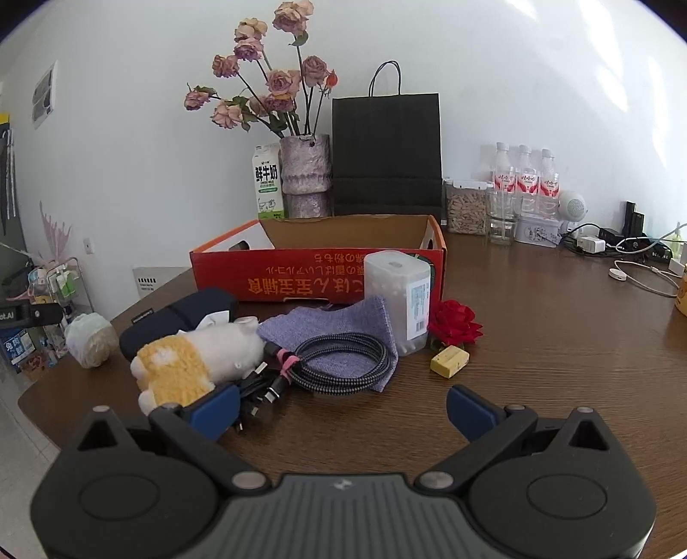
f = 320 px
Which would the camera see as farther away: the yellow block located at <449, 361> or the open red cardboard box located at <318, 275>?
The open red cardboard box.

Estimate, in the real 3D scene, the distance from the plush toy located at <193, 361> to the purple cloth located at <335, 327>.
16.3 centimeters.

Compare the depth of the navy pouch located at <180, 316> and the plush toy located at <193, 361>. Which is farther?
The navy pouch.

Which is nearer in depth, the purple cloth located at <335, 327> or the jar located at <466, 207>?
The purple cloth.

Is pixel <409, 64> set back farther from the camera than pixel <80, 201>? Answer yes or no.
No.

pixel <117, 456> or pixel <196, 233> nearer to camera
Pixel <117, 456>.

